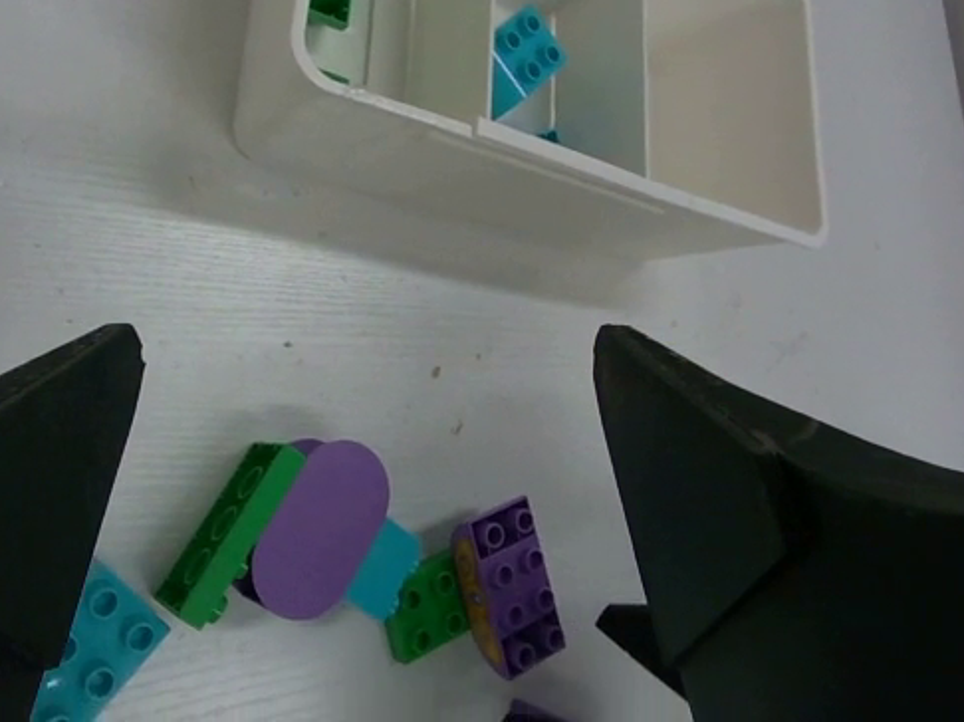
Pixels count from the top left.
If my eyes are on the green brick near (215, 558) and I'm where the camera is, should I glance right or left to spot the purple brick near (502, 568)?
right
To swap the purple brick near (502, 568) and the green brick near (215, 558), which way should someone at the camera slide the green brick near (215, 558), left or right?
right
